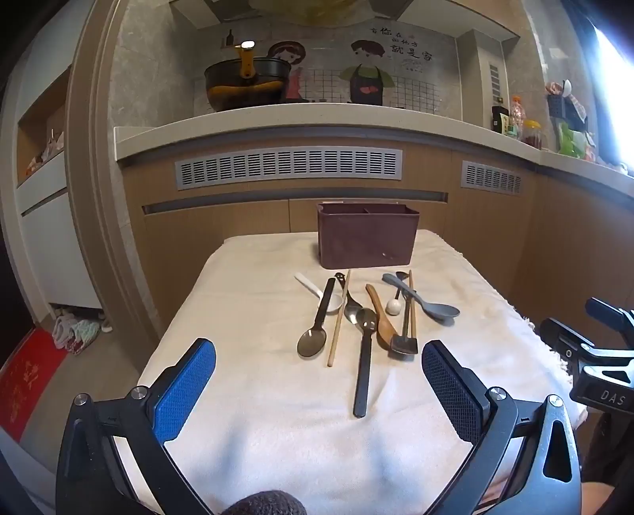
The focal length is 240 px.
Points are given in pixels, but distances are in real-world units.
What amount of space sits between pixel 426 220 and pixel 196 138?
2.132 ft

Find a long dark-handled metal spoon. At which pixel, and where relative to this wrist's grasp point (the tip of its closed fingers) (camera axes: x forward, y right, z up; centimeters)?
[364,364], offset (11.3, 5.0, -6.9)

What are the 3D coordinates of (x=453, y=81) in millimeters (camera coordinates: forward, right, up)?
(849, 716, 987)

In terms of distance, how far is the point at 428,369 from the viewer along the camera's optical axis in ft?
0.327

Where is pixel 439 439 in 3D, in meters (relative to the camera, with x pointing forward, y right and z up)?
(0.155, 0.107, -0.151)

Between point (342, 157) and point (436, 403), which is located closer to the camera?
point (436, 403)

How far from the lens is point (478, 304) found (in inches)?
12.68

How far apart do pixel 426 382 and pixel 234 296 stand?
29.5 centimetres

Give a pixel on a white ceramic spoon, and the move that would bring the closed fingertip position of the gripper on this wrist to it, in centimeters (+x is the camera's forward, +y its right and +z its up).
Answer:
(317, 291), offset (23.8, -0.1, -0.1)

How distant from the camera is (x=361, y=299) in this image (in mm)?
355

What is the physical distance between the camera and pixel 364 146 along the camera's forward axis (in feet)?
1.753

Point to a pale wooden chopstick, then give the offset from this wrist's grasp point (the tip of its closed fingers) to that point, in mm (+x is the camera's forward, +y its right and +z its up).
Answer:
[338, 321], offset (180, 27, -34)

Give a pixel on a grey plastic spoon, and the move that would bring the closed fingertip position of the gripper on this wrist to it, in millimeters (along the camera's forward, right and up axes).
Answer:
(424, 303), offset (206, 158, -18)

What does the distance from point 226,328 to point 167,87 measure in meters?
0.976

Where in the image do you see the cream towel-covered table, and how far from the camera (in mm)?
(245, 301), 355 mm

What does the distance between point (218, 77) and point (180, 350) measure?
30.34 inches

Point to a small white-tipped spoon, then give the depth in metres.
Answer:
[394, 306], 0.320 metres

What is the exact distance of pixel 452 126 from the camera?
0.484m

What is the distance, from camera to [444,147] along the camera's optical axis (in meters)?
0.534

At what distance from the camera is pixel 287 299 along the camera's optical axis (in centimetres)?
36.0

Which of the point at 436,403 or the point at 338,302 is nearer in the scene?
the point at 436,403

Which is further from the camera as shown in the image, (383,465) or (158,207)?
(158,207)

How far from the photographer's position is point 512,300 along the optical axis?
2.459ft
